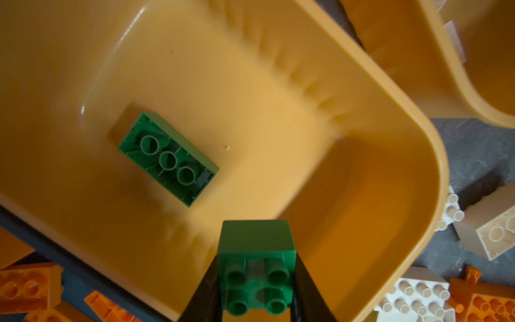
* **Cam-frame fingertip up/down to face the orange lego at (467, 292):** down
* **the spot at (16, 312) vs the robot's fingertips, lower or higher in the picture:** lower
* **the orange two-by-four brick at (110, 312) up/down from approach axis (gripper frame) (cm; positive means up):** -9.2
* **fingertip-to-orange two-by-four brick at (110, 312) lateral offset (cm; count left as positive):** 12.5
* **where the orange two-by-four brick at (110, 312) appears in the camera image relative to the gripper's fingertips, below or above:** below
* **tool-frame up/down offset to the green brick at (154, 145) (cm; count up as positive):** 3.7
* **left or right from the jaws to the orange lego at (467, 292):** right
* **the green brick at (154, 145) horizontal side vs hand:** left
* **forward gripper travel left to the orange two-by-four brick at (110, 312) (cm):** 2.1
